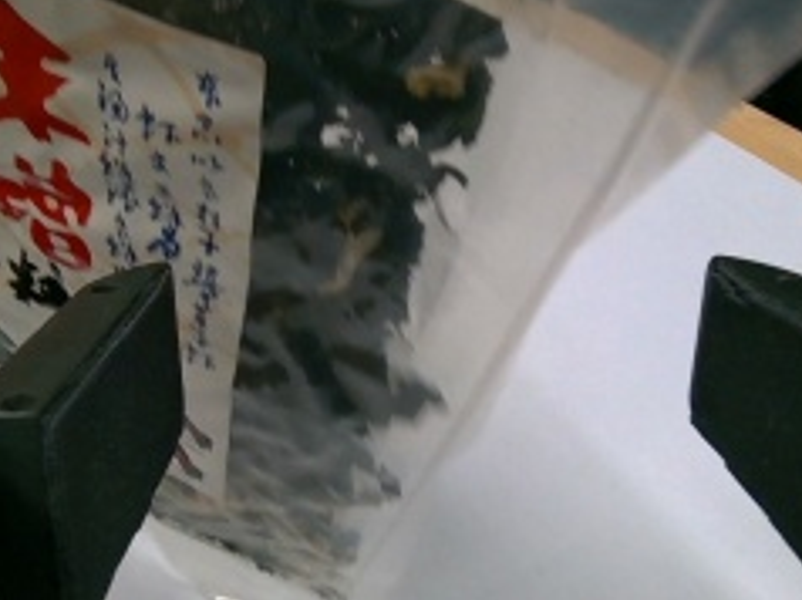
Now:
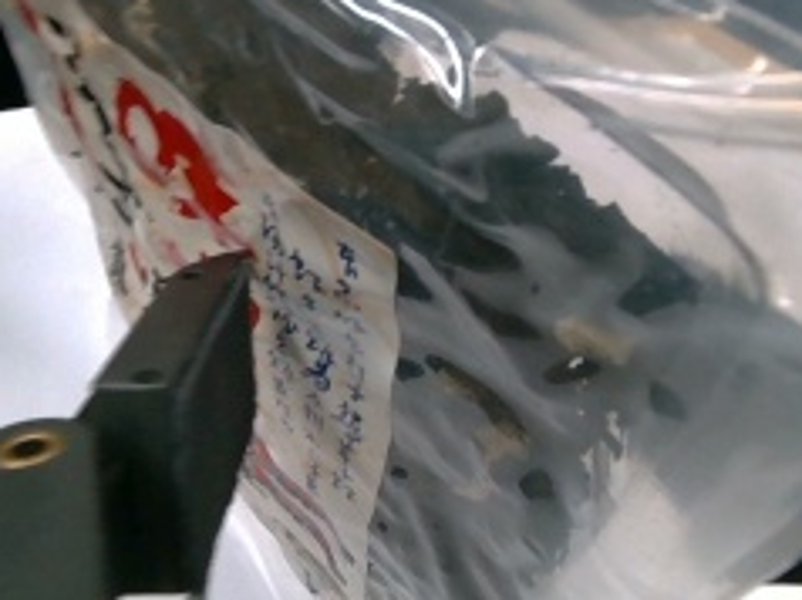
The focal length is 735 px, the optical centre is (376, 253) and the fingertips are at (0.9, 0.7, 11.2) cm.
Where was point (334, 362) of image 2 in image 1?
[180, 224]
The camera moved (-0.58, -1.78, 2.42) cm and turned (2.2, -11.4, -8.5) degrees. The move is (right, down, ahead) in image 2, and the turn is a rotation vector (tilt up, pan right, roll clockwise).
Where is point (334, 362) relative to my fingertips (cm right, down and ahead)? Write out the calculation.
In image 1: (180, 224)
Lens distortion: small
Without the rotation = (180, 224) rotated by (-2.2, 11.4, 8.5) degrees = (334, 236)
Disparity in y = 236 − 362 = -126 px
Pixels from centre = 236 − 253 = -17 px
Depth = (focal length × move down − pixels from centre × move ahead) / disparity = (735 × (-1.78) − (-17) × 2.42) / (-126) = (-1308.3 − (-41.14)) / (-126) = -1267.16 / (-126) = 10.1 cm
Right of the camera = (x − centre x) × depth / focal length = (334 − 376) × 10.1 / 735 = -0.6 cm
Down from the camera = (y − centre y) × depth / focal length = (362 − 253) × 10.1 / 735 = 1.5 cm
Offset = (right, down, depth) − fingertips = (-0.6, 1.5, 10.1) − (0.9, 0.7, 11.2) = (-1.5, 0.8, -1.1) cm
Would the fingertips close on that exact spot? yes
